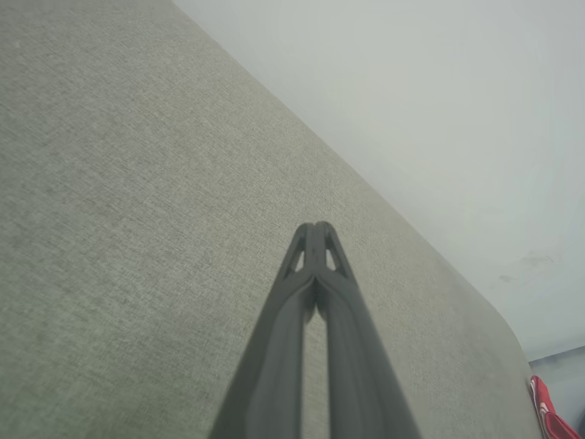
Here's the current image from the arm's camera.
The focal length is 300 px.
### Camera distance of the surface at <403, 21>?
approximately 0.480 metres

### How far apart are the garment at <546, 411> and the surface at <375, 96> in real space, point to point?
approximately 0.618 metres

### how far is it the surface at <97, 219> to the surface at <507, 27>
approximately 0.639 metres

